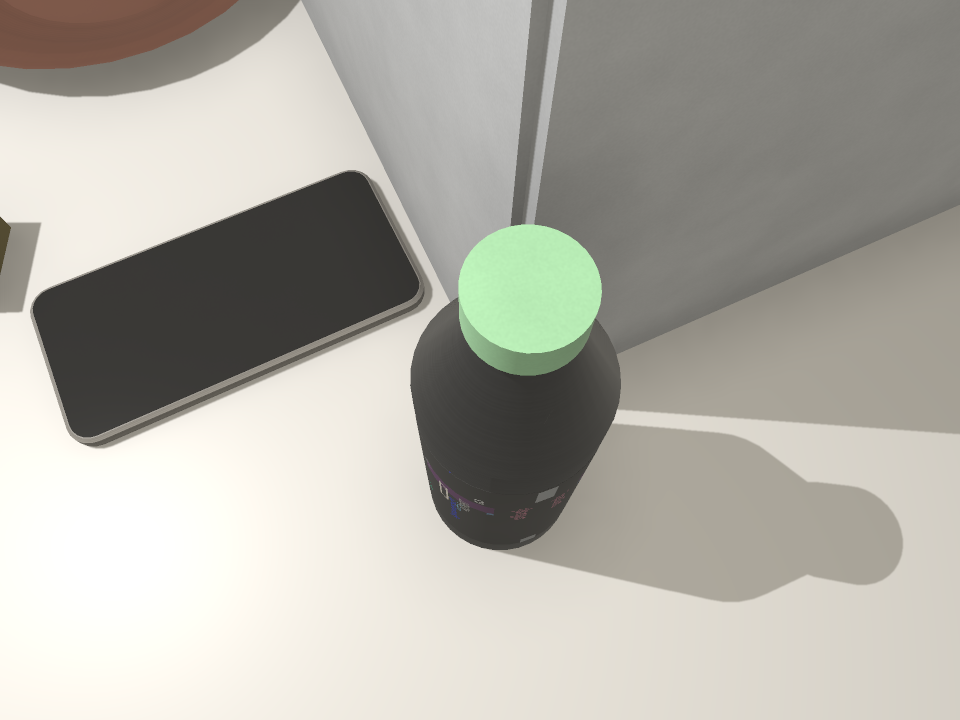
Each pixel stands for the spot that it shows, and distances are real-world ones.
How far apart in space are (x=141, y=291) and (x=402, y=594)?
17.4cm

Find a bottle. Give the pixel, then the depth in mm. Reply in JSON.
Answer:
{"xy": [515, 390], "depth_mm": 185}

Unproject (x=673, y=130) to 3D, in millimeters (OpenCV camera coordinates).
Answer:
(48, -57, 199)

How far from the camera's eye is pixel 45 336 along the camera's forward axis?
346mm

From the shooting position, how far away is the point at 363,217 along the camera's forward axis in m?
0.370

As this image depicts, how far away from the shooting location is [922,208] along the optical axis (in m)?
0.363

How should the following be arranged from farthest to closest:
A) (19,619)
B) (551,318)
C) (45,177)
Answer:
1. (45,177)
2. (19,619)
3. (551,318)

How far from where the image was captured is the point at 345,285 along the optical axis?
357 mm

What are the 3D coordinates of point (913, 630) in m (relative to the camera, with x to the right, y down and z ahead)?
(0.169, 0.106, 0.315)

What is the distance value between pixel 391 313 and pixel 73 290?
14.0cm

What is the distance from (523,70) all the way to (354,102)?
250 mm

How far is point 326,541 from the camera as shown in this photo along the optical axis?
0.324 meters

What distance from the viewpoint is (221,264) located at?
1.181 ft

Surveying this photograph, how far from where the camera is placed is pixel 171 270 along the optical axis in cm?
35.8

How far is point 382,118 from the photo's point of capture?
33.9 cm

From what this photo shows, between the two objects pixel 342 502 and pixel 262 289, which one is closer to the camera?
pixel 342 502

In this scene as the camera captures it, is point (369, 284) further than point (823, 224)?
Yes
